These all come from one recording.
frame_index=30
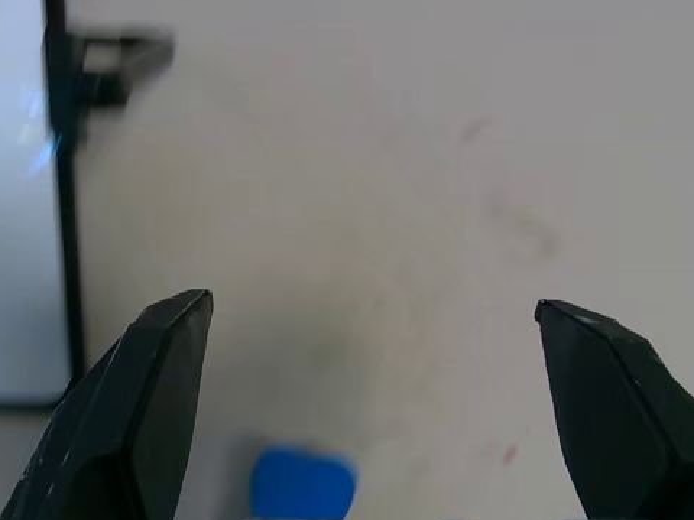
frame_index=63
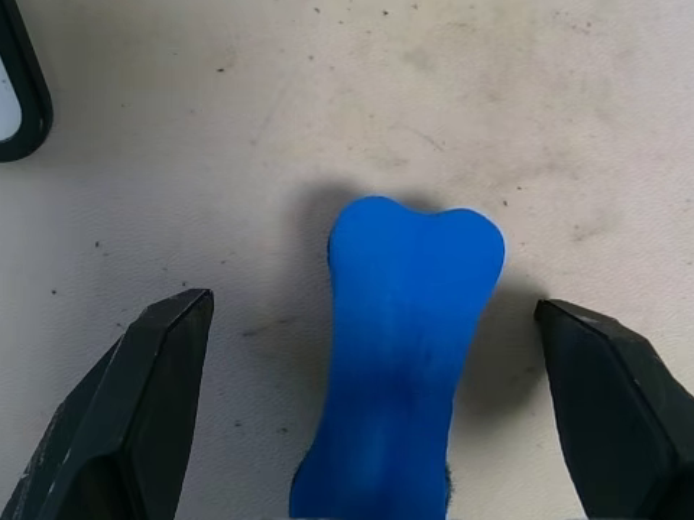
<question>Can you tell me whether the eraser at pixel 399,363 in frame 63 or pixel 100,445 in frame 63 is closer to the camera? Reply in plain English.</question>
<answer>Checking the eraser at pixel 399,363 in frame 63 against pixel 100,445 in frame 63, the one with less depth is pixel 100,445 in frame 63.</answer>
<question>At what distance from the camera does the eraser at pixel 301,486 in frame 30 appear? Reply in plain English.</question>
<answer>The camera sees the eraser at pixel 301,486 in frame 30 at a depth of 7.2 in.</answer>
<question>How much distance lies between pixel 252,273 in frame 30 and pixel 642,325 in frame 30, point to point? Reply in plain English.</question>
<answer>The distance from pixel 252,273 in frame 30 to pixel 642,325 in frame 30 is 6.0 in.</answer>
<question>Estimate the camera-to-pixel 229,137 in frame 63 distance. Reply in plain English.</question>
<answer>Pixel 229,137 in frame 63 has a depth from the camera of 5.1 in.</answer>
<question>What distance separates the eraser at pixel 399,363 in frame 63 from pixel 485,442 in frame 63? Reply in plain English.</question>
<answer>The actual distance between the eraser at pixel 399,363 in frame 63 and pixel 485,442 in frame 63 is close to 1.3 in.</answer>
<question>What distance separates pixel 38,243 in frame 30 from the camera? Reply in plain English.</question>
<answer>The estimated depth of pixel 38,243 in frame 30 from the camera is 7.1 in.</answer>
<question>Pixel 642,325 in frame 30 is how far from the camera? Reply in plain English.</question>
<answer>Measured from the camera, pixel 642,325 in frame 30 is 8.8 in away.</answer>
